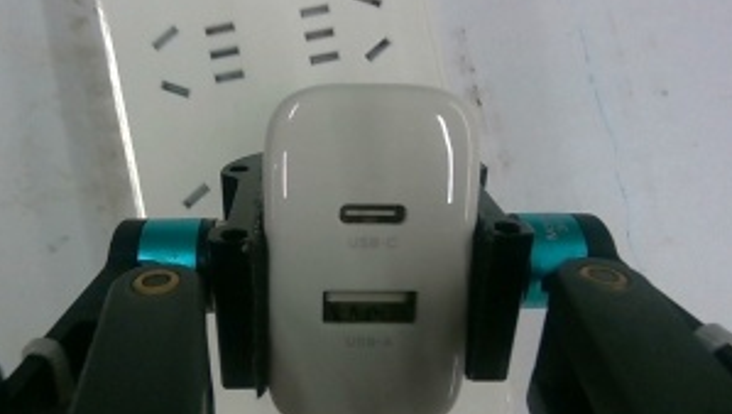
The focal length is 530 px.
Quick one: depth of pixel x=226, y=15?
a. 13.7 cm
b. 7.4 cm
a. 13.7 cm
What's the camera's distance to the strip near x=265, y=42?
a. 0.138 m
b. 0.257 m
a. 0.138 m
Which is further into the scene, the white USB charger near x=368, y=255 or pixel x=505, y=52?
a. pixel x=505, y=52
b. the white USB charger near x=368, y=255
a. pixel x=505, y=52
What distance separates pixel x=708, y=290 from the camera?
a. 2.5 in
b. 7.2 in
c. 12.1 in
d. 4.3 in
b. 7.2 in
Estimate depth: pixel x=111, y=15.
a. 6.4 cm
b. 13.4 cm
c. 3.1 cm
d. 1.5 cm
b. 13.4 cm
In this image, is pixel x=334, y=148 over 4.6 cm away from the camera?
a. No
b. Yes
b. Yes
